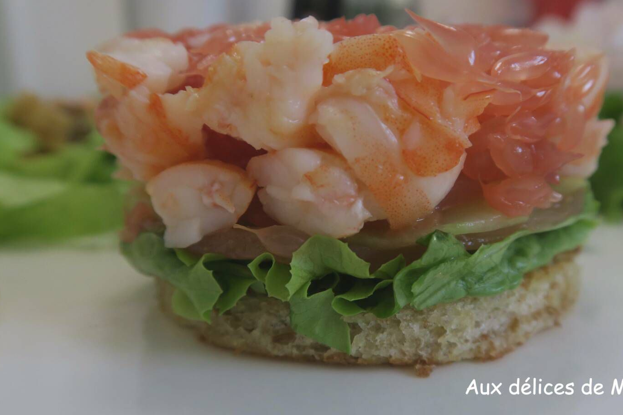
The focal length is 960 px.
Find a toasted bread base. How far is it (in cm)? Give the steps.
Position in the image: (405, 327)
Opposite edges: (165, 312), (574, 300)
Apparent size = √((574 − 165)² + (312 − 300)²) = 409 px
Physical size ≈ 7.4 cm
Distance from the camera = focal length × physical size / apparent size = 960 × 7.4 / 409 = 17.4 cm
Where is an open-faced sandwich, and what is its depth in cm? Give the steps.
Position in the image: (357, 181)
Opposite edges: (120, 163), (594, 203)
Apparent size = √((594 − 120)² + (203 − 163)²) = 476 px
Physical size ≈ 8.3 cm
Distance from the camera = focal length × physical size / apparent size = 960 × 8.3 / 476 = 16.7 cm
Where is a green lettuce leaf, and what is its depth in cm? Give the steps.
Position in the image: (352, 278)
Opposite edges: (140, 271), (585, 238)
Apparent size = √((585 − 140)² + (271 − 238)²) = 446 px
Physical size ≈ 7.8 cm
Distance from the camera = focal length × physical size / apparent size = 960 × 7.8 / 446 = 16.8 cm
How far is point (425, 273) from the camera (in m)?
0.164
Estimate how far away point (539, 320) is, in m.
0.183
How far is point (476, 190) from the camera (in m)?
0.173
